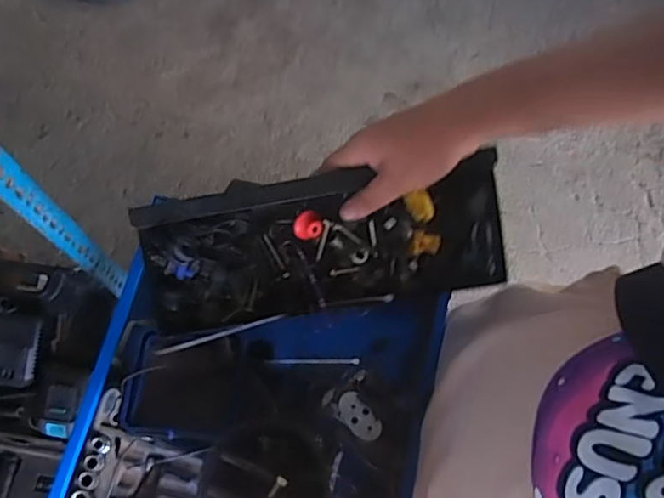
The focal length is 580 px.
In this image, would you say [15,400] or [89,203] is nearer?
[15,400]

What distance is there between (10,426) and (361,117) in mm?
1035

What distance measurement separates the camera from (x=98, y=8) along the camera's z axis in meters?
1.55

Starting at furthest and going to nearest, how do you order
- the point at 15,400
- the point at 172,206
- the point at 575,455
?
1. the point at 15,400
2. the point at 172,206
3. the point at 575,455

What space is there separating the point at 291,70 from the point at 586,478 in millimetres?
1408

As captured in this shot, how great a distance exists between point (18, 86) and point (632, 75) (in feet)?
4.87

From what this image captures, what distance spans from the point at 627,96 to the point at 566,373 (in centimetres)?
21.6

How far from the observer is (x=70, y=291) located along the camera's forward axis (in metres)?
0.98

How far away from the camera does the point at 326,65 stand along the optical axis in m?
1.52

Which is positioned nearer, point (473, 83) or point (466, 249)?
point (473, 83)

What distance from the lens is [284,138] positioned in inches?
56.87

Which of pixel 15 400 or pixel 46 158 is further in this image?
pixel 46 158

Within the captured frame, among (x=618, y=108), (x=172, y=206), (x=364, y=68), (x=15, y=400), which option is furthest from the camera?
(x=364, y=68)

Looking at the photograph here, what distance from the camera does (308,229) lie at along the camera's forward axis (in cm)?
49.5

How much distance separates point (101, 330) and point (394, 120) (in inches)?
29.62

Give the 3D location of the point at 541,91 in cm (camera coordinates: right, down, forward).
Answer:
(14.7, -11.2, 42.4)

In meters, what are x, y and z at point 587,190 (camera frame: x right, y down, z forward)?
(0.637, -0.146, 1.511)

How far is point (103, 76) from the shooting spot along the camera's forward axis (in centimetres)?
147.3

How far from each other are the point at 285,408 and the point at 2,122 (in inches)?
47.68

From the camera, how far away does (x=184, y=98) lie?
4.837 ft

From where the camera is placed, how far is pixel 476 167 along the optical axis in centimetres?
48.1

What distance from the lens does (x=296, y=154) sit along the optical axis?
139.8cm

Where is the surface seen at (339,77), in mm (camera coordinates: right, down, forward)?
(16, -442, 1504)
